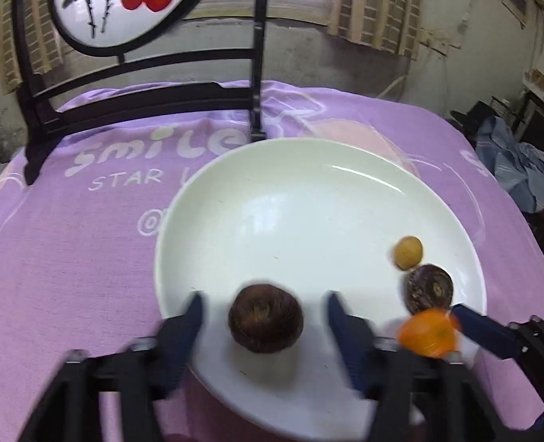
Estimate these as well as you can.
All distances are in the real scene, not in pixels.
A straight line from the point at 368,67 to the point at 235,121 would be 81.6 cm long.
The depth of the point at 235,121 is 30.9 cm.
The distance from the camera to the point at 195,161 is 24.4 cm.
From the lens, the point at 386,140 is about 30.2 cm away.
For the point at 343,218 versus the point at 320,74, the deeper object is the point at 320,74.
